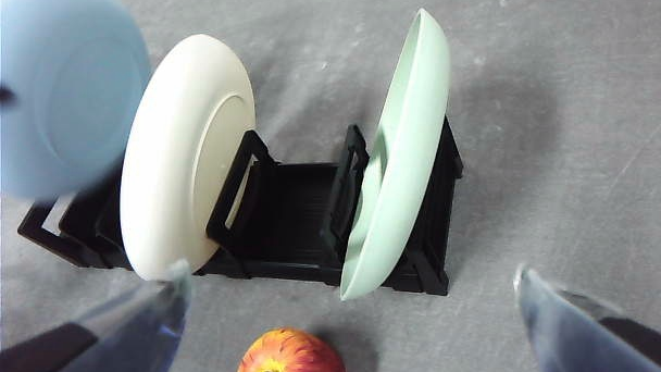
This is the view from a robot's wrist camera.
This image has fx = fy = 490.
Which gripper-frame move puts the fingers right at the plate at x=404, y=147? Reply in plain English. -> Head 2.5 cm to the right, 0.0 cm up and 12.1 cm forward.
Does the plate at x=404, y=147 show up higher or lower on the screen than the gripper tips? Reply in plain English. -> The plate at x=404, y=147 is higher in the shot.
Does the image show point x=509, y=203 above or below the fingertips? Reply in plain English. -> In the image, point x=509, y=203 is above the fingertips.
